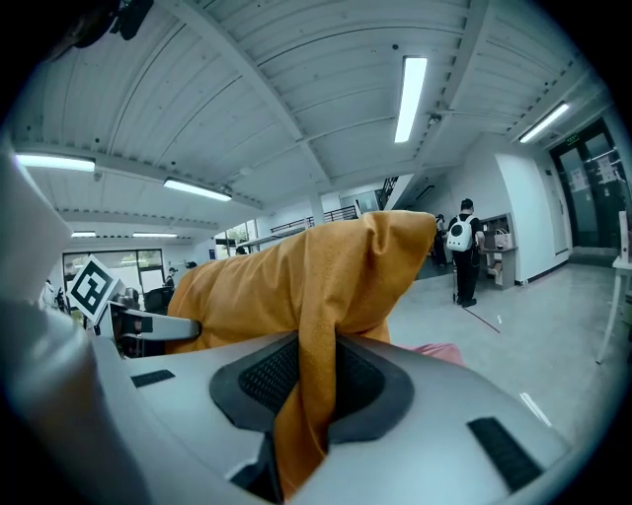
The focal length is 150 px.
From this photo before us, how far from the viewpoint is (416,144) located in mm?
2069

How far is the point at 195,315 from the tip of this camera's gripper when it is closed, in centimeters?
14.5

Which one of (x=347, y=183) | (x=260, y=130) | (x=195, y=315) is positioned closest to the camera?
(x=195, y=315)

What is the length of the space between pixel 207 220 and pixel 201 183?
2.003 metres

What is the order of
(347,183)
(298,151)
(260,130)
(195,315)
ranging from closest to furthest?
(195,315) < (260,130) < (298,151) < (347,183)

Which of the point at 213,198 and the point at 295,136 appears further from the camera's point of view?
the point at 213,198

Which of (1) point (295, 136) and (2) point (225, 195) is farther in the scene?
(2) point (225, 195)

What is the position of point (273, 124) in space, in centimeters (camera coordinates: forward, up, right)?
(146.6, 163.4, -53.4)

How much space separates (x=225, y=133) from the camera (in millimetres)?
1377

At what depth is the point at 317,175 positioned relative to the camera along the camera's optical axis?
114.28 inches

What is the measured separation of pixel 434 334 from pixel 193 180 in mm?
4245

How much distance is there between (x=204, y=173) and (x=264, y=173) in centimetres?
103.3

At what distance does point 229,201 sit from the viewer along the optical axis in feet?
10.073

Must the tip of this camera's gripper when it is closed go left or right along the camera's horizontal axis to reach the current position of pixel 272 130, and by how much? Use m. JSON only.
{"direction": "left", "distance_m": 0.563}

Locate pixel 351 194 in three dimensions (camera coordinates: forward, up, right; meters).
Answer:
(6.738, 2.917, 1.680)

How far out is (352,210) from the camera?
6.816 metres

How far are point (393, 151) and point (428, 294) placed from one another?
2.940 m

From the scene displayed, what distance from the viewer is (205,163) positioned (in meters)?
1.745

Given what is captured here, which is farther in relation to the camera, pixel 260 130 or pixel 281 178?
pixel 281 178

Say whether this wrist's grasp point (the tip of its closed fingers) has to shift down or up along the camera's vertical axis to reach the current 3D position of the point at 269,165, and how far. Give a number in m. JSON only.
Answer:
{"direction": "up", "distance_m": 1.601}

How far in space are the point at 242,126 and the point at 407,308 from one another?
12.140 ft

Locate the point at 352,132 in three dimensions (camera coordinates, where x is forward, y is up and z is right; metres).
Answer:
(1.802, 1.820, 0.533)

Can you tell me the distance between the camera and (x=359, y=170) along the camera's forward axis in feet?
9.583

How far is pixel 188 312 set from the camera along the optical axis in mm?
142

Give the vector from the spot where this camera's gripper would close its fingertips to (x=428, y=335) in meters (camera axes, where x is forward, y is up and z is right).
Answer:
(1.355, -0.946, 1.400)

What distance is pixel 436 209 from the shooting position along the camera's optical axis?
3.774 meters

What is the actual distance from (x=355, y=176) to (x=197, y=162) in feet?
9.705
